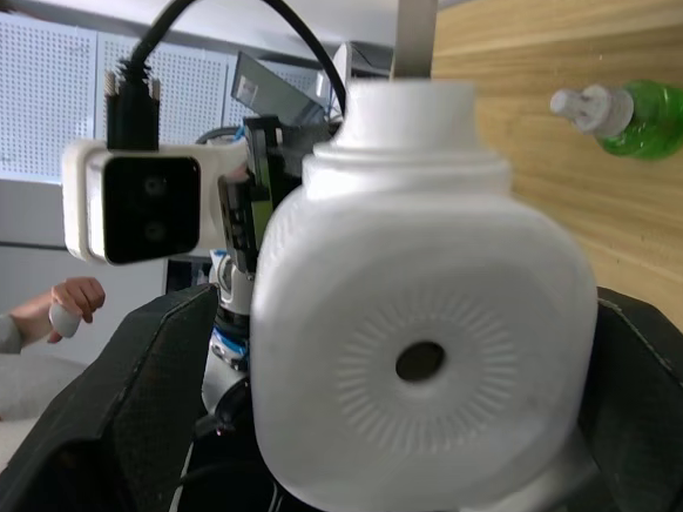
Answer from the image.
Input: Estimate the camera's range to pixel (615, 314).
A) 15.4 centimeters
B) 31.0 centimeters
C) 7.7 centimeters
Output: C
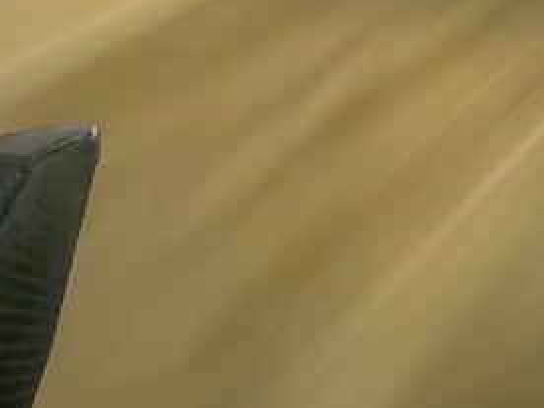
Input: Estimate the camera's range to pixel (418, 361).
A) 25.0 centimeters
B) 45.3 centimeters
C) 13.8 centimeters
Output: A
